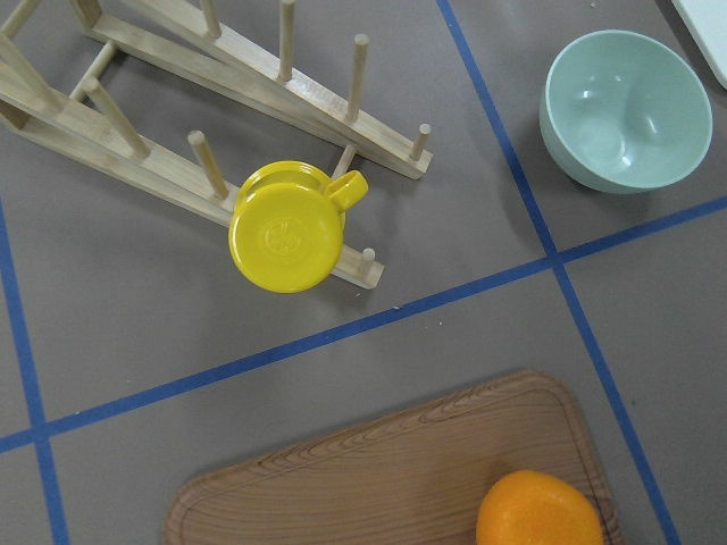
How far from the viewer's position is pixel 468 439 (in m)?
0.375

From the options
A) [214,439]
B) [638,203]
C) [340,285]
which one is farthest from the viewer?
[638,203]

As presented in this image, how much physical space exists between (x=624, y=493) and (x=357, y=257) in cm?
26.3

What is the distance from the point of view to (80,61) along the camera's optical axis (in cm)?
42.7

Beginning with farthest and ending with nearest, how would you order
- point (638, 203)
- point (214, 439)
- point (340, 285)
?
point (638, 203)
point (340, 285)
point (214, 439)

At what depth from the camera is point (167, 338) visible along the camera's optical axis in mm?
387

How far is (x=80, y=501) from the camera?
14.03 inches

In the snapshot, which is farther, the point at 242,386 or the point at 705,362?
the point at 705,362

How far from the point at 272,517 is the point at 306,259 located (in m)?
0.178

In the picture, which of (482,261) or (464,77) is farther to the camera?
(464,77)

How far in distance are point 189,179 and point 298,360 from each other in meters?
0.149

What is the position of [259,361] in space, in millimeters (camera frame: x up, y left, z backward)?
(-64, 77, -389)

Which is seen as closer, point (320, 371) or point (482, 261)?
point (320, 371)

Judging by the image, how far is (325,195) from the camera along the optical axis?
309 mm

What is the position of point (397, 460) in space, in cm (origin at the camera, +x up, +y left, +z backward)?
(-12.9, -2.3, -36.7)

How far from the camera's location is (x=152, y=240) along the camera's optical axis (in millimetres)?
403

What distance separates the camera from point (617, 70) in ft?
1.428

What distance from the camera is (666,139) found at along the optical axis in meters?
0.432

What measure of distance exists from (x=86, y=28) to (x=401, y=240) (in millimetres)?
304

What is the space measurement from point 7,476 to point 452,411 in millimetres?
310

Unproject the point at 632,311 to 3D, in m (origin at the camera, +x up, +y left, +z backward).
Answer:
(-0.030, -0.215, -0.423)

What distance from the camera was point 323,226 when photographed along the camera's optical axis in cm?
30.6

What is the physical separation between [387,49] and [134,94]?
21.6cm
